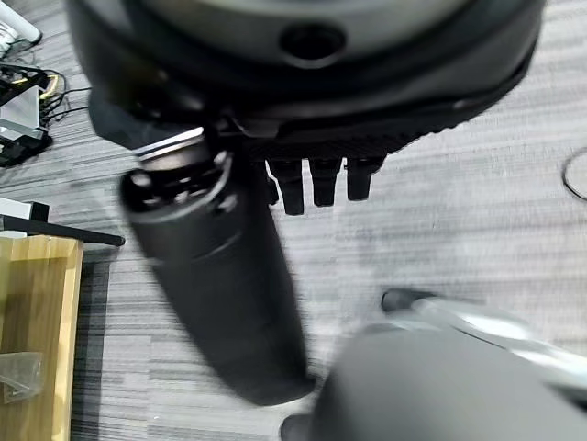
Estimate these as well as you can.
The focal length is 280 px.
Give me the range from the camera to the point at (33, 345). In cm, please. approx. 65 cm
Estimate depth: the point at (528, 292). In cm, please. approx. 50 cm
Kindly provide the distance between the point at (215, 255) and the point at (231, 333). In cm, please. approx. 3 cm
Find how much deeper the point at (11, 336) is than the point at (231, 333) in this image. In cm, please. approx. 58 cm
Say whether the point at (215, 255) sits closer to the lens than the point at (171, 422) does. yes
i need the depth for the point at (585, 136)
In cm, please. approx. 52 cm
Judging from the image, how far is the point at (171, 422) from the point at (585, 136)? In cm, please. approx. 105 cm
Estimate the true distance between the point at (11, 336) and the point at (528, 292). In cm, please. approx. 112 cm
